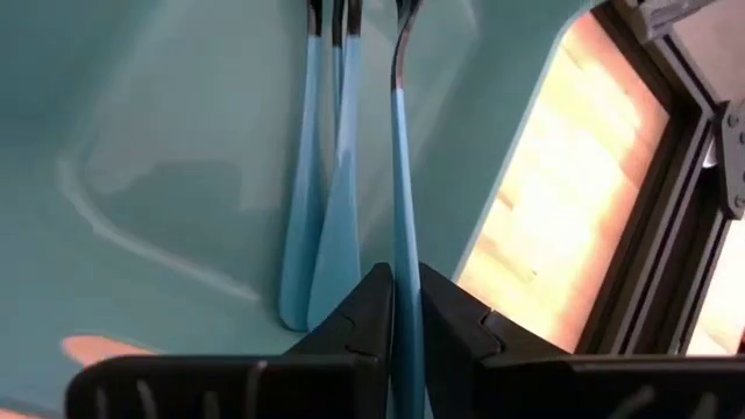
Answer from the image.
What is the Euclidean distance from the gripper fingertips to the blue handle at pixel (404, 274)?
1.9 cm
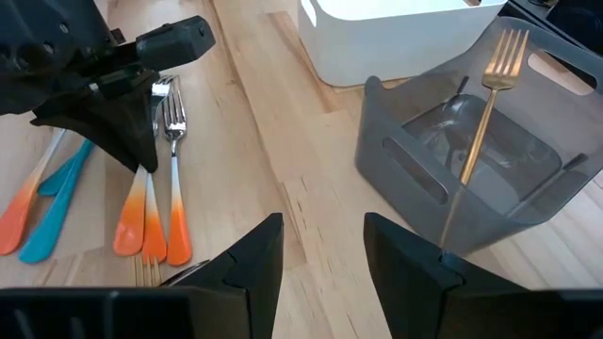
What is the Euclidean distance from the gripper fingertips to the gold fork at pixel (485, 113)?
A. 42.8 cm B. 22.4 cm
B.
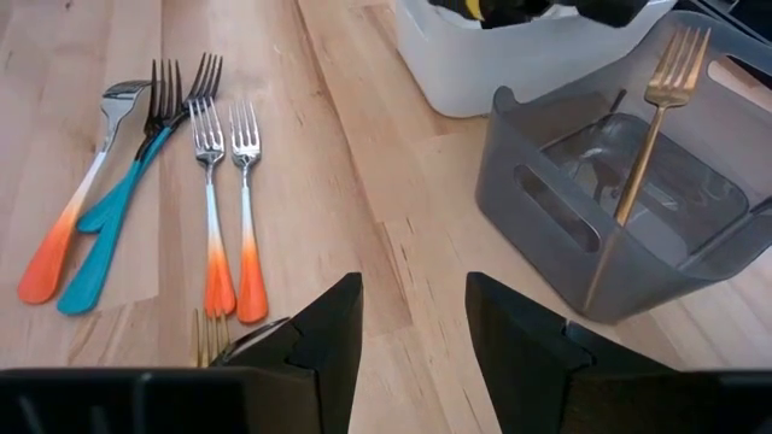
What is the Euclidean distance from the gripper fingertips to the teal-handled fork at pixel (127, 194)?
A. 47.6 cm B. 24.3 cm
B.
